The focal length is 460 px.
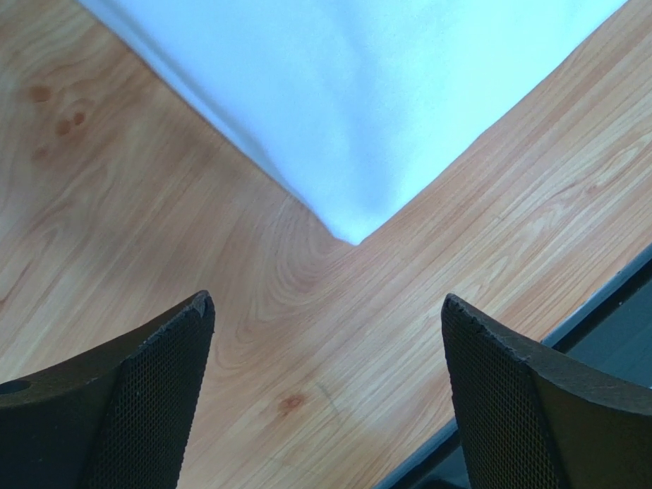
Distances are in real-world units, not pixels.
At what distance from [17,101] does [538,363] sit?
0.15m

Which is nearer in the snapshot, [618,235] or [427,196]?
[427,196]

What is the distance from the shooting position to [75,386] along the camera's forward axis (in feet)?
0.25

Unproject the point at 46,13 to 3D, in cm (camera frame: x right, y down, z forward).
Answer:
(-7.6, -6.2, 12.4)

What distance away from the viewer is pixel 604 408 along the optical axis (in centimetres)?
6.2

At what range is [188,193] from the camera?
163 millimetres

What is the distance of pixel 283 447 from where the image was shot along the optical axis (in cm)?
25.6

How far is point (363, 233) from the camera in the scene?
0.580 ft

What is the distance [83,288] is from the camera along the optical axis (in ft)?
0.55

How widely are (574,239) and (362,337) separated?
0.12 m

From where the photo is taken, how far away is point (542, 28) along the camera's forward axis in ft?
0.51

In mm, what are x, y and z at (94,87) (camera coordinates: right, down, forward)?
(-69, -47, 136)

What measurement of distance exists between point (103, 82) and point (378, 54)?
0.08m

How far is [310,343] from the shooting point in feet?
0.72

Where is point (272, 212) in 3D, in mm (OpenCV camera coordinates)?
(-21, -12, 177)

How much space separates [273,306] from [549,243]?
14.6cm

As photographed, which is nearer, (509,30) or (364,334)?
(509,30)

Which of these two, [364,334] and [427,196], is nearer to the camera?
[427,196]

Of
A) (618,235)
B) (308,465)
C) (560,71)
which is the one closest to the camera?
(560,71)

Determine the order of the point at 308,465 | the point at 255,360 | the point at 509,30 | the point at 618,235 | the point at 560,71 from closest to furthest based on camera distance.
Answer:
the point at 509,30 < the point at 560,71 < the point at 255,360 < the point at 618,235 < the point at 308,465

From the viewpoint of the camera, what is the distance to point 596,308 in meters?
0.28

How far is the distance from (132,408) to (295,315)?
0.398 ft

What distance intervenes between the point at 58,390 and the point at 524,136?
0.19 metres
